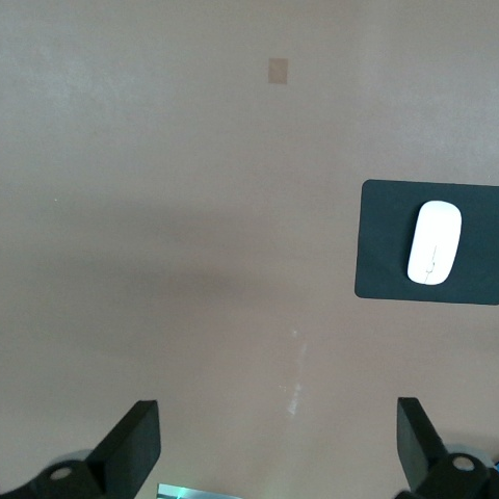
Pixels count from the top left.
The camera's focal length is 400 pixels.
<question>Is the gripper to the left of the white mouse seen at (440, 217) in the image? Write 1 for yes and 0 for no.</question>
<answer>1</answer>
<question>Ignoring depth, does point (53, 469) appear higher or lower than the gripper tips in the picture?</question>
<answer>Point (53, 469) is lower in the picture.</answer>
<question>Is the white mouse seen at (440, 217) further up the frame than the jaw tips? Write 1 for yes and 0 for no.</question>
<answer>1.</answer>
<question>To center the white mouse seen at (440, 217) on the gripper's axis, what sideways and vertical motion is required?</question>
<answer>Move 186 mm to the right and 77 mm up.</answer>
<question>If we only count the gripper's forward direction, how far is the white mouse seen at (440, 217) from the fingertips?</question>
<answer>It's 371 mm.</answer>
